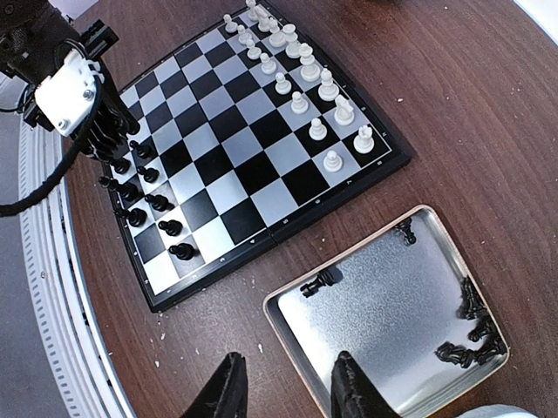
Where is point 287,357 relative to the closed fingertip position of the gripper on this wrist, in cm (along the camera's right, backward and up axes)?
(0.2, -14.7, -7.9)

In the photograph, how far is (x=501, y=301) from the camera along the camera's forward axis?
8.25 inches

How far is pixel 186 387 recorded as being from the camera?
24.8 cm

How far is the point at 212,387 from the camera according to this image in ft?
0.23

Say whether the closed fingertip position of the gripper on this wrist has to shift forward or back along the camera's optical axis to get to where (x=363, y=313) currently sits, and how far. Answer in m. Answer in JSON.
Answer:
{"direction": "forward", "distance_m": 0.143}

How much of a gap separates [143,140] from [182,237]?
0.410 feet

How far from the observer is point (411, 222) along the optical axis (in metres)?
0.24

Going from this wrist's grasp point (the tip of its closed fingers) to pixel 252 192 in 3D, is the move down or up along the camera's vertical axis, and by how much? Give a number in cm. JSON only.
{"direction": "up", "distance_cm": 6.7}

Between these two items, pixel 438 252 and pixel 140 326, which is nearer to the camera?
pixel 438 252

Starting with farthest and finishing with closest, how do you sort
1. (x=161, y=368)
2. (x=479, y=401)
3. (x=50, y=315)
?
(x=50, y=315) > (x=161, y=368) > (x=479, y=401)

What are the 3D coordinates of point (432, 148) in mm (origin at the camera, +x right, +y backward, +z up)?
(142, -254, 55)

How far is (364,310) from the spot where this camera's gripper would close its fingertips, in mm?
161

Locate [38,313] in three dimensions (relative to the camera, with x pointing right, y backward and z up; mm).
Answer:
(-349, -302, -151)

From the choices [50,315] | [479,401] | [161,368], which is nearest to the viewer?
[479,401]

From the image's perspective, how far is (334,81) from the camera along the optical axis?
270mm

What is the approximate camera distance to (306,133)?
0.26 meters

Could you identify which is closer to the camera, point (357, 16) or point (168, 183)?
point (168, 183)

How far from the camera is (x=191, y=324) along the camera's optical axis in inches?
10.31

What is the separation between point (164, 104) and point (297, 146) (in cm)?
16.7

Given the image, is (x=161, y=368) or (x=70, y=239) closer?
(x=161, y=368)

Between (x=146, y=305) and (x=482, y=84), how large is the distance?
0.43 m

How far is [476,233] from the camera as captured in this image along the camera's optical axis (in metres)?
0.23

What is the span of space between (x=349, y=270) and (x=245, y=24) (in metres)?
0.30

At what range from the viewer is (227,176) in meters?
0.27

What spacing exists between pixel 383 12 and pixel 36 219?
1.840ft

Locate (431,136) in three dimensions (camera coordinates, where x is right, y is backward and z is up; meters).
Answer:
(0.142, -0.256, 0.068)

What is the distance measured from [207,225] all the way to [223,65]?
0.586ft
